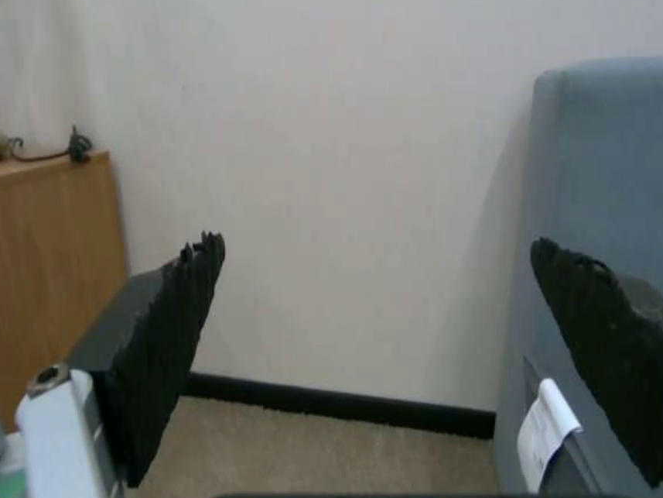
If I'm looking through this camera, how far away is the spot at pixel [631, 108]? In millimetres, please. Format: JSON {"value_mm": 512}
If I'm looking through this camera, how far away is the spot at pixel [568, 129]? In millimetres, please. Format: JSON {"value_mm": 536}
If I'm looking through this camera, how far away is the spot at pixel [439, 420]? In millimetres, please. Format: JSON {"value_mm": 833}
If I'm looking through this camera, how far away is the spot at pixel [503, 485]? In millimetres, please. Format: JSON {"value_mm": 680}
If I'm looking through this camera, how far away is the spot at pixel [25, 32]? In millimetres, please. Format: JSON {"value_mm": 834}
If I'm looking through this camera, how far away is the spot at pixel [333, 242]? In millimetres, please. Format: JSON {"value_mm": 792}
